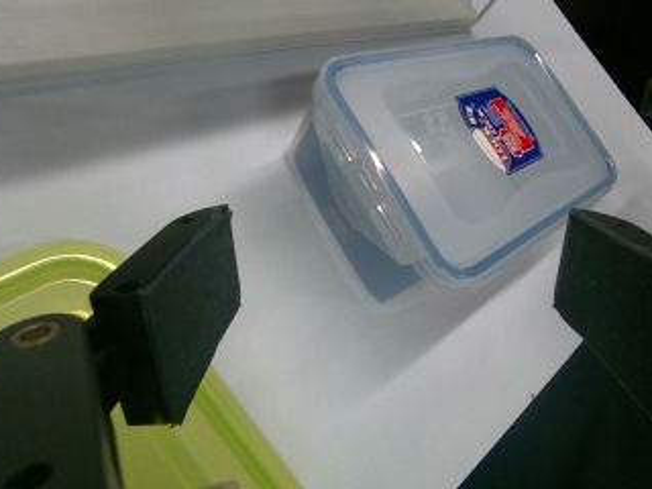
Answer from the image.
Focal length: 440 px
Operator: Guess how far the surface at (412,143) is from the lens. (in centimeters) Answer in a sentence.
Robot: In this image, the depth of the surface at (412,143) is roughly 20 cm.
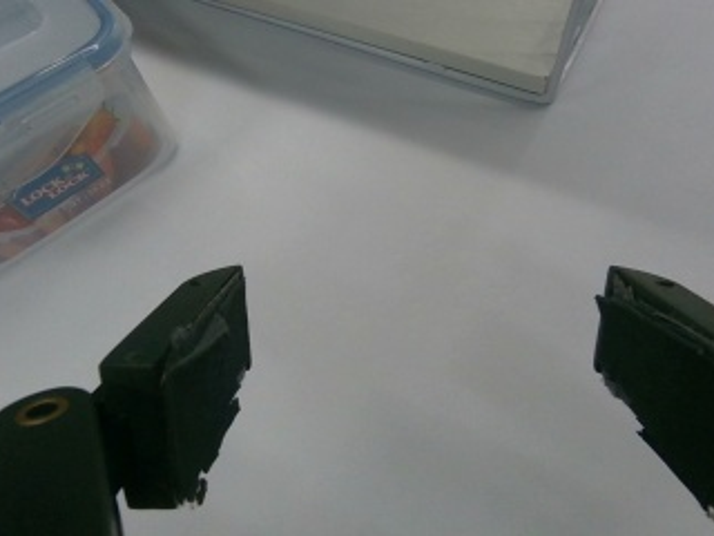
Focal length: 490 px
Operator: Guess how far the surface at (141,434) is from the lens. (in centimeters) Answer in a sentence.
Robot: In this image, the depth of the surface at (141,434) is roughly 7 cm.
